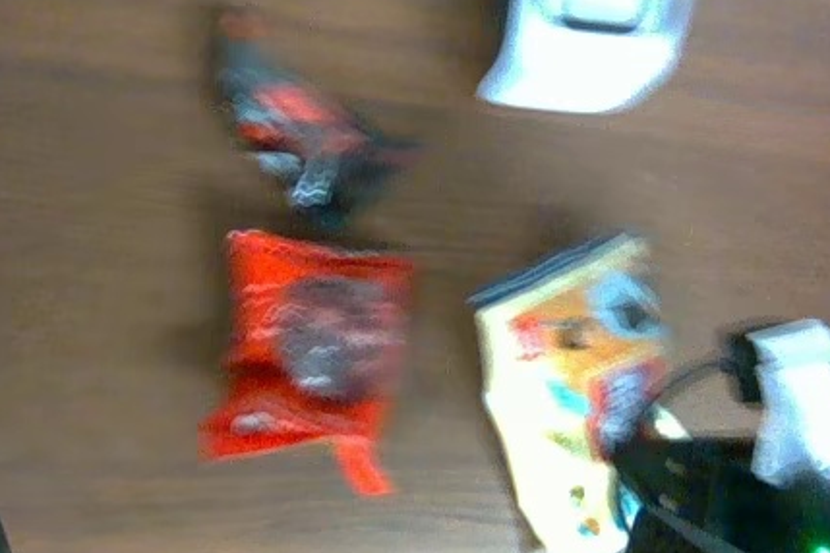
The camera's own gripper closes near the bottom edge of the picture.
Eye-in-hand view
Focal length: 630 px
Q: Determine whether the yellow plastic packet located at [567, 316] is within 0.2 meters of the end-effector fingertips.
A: Nope
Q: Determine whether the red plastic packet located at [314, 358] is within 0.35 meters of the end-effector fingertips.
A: Yep
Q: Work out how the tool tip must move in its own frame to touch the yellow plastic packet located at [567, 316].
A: Right by 0.163 meters, down by 0.106 meters, forward by 0.306 meters
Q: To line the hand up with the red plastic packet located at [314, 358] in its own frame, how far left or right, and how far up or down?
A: Left by 0.004 meters, down by 0.100 meters
